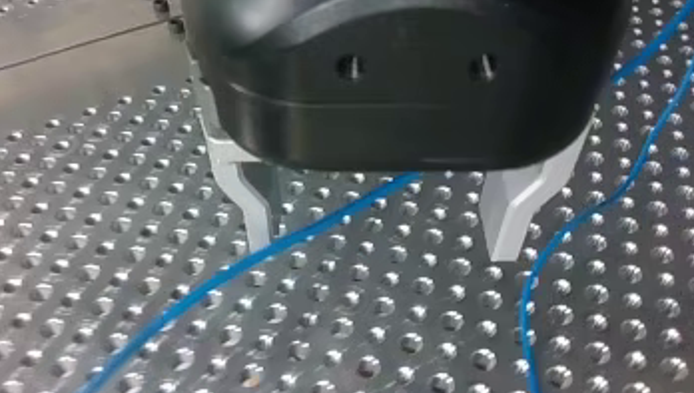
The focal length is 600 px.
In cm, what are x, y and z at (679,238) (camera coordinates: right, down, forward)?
(15.0, 1.9, 27.6)

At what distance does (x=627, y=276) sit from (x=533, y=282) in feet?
0.144

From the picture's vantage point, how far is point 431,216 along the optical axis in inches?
11.24

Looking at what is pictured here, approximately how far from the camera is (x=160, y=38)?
1.269ft

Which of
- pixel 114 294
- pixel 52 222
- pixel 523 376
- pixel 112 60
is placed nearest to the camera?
pixel 523 376

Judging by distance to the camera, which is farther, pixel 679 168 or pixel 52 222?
pixel 679 168

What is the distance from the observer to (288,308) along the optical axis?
249 mm

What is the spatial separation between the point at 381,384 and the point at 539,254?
0.095 meters

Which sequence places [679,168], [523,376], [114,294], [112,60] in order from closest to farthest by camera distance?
[523,376], [114,294], [679,168], [112,60]

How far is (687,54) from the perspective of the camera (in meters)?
0.376

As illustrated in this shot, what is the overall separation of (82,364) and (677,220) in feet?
0.871

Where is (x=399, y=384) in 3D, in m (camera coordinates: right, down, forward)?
(0.020, 0.071, 0.226)

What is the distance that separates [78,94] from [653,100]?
0.324 m

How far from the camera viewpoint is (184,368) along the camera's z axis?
0.756ft

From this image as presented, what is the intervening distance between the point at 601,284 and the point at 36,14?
38.1 cm

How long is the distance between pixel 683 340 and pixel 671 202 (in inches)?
3.04

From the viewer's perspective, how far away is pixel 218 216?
285 mm

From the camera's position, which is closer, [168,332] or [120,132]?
[168,332]

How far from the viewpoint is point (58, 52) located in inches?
14.78

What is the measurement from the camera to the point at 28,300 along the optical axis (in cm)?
25.1

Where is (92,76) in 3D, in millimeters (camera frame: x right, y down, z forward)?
(-150, -70, 359)

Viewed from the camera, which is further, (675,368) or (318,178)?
(318,178)

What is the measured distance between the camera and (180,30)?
0.392 metres
